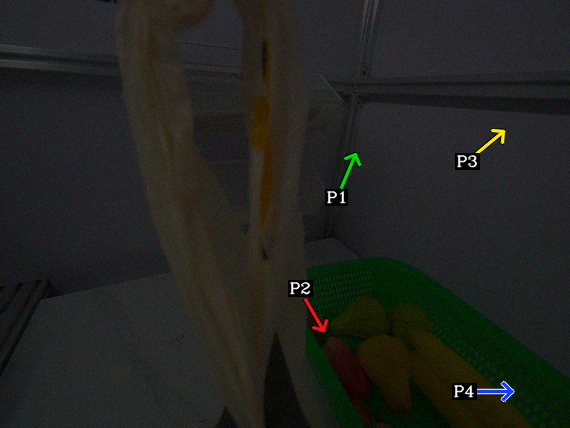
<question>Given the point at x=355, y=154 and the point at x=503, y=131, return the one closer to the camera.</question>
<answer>point at x=503, y=131</answer>
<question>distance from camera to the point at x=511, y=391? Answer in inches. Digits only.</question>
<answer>13</answer>
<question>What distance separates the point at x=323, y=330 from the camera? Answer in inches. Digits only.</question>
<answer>16</answer>
